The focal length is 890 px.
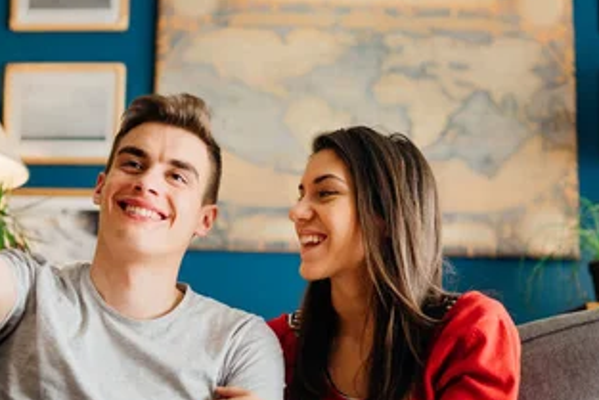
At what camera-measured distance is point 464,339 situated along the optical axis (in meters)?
1.37

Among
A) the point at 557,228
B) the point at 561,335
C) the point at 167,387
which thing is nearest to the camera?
the point at 167,387

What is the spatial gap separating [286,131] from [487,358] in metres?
1.73

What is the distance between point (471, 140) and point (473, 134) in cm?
2

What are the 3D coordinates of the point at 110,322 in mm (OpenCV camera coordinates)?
(-287, 186, 1340)

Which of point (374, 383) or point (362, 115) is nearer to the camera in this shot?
point (374, 383)

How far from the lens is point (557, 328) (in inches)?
63.6

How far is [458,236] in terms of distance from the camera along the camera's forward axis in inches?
113

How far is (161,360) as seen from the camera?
1301mm

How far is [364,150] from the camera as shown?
1.58 meters

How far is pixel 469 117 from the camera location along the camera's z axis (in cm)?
295

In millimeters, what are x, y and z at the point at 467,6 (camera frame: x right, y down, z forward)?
(562, -642, 3023)

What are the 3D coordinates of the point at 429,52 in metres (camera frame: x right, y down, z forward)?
(0.43, -0.49, 3.00)

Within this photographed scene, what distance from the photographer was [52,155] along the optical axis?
297 cm

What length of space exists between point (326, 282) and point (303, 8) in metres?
1.57

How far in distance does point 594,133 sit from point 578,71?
21 cm

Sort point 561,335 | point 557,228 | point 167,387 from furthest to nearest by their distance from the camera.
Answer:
point 557,228
point 561,335
point 167,387

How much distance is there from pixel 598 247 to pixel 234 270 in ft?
3.76

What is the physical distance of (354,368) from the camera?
153cm

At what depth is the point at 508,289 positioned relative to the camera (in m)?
2.84

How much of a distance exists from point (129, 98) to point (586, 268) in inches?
62.9

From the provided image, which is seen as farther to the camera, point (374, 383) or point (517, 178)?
point (517, 178)

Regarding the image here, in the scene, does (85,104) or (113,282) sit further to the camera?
(85,104)
